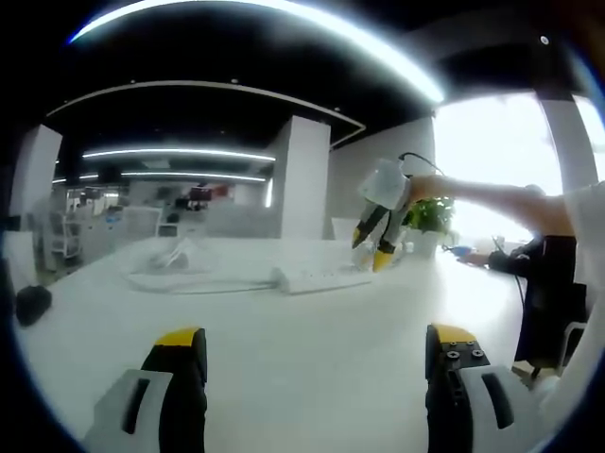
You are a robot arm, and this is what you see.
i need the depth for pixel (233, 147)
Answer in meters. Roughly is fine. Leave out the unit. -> 3.8
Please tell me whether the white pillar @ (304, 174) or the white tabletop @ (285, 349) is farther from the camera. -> white pillar
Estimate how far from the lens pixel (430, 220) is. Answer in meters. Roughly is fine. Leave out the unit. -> 0.9
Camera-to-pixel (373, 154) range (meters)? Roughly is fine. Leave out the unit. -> 2.6
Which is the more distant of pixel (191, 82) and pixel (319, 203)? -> pixel (319, 203)
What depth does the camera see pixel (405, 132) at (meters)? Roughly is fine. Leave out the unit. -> 2.1
